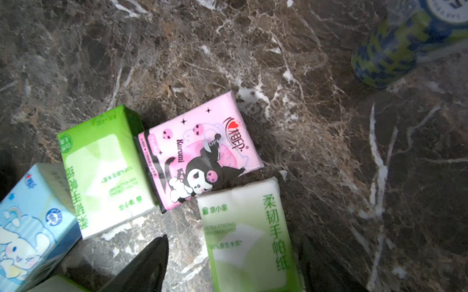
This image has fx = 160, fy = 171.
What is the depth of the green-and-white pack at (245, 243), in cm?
9.5
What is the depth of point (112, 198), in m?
0.107
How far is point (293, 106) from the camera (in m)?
0.132
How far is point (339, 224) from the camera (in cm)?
12.2
